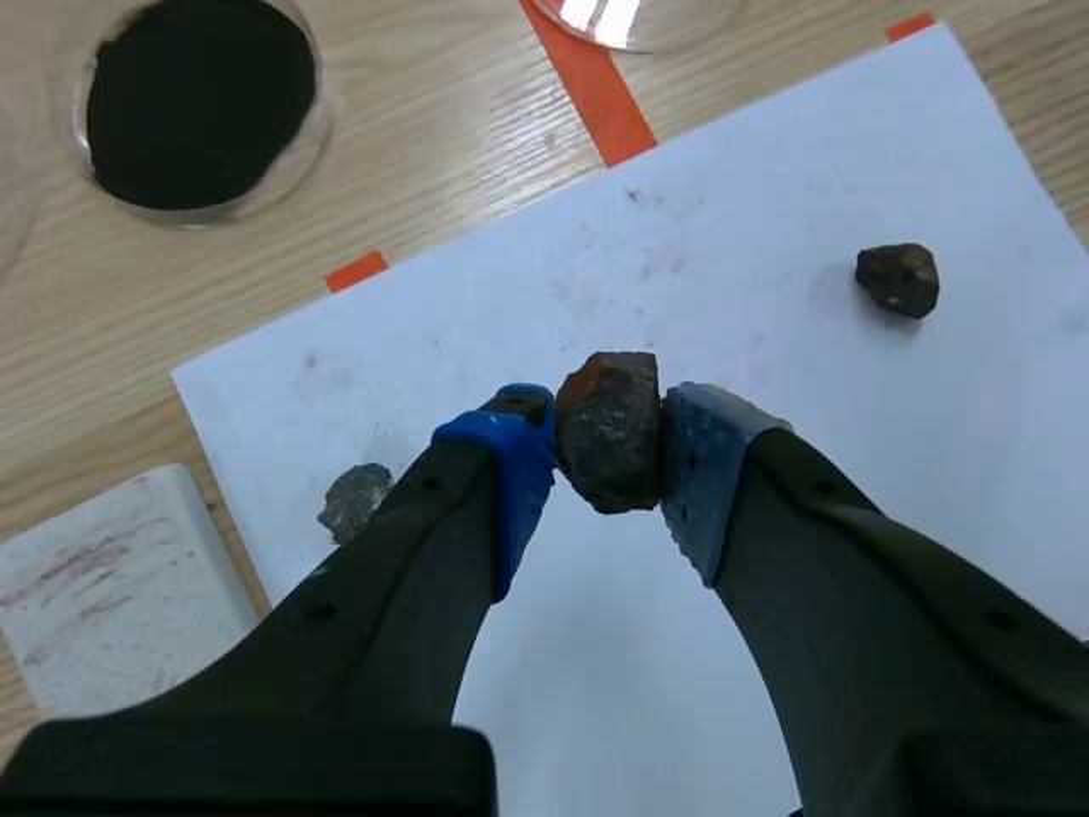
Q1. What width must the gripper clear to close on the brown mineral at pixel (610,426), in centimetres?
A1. 2.1

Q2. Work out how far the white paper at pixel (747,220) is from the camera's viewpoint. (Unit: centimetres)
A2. 22.9

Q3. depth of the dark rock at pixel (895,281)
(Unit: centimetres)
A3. 21.3

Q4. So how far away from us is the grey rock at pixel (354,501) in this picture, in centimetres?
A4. 19.3

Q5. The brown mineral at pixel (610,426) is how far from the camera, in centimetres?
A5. 13.3

